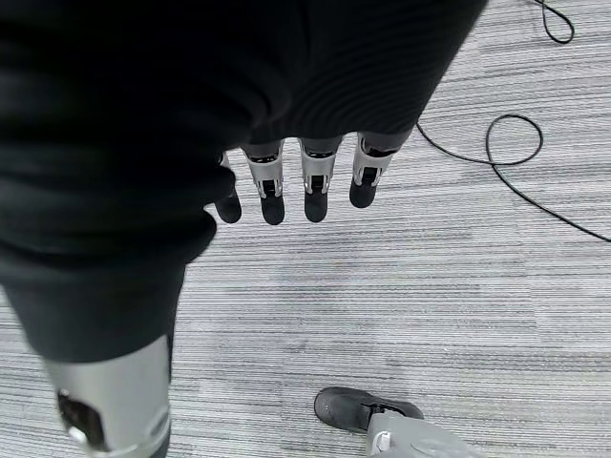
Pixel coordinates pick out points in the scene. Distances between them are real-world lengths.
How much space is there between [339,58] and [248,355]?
1.945 ft

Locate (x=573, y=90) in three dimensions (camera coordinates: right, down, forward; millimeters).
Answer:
(597, -324, 623)

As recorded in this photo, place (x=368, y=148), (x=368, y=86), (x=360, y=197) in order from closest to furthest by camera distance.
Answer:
(x=368, y=86) → (x=368, y=148) → (x=360, y=197)

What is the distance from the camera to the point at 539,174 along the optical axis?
0.60 meters

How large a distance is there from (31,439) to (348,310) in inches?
26.97

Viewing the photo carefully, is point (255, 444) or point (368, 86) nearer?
point (368, 86)

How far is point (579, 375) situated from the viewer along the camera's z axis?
0.50 m

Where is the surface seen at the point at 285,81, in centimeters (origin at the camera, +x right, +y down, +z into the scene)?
(-0.1, -3.5, 6.5)

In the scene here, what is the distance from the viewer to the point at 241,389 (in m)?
0.58

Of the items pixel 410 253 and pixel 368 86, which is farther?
pixel 410 253

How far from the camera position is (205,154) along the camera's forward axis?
0.06m

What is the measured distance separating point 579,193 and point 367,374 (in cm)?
53.4

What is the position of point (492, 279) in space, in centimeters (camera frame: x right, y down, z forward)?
(37.7, 6.5, 56.2)

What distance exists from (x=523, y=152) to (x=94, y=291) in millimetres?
783

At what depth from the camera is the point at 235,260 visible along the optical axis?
648 mm

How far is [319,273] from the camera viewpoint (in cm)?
60.8

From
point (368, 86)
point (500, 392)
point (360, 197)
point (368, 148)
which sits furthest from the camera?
point (500, 392)

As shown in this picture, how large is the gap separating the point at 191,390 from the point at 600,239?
2.699ft

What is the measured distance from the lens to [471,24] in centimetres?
6.4

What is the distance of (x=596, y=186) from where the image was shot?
569mm

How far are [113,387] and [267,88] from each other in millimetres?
68

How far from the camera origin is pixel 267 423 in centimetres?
55.4

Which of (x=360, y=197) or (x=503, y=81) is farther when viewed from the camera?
(x=503, y=81)
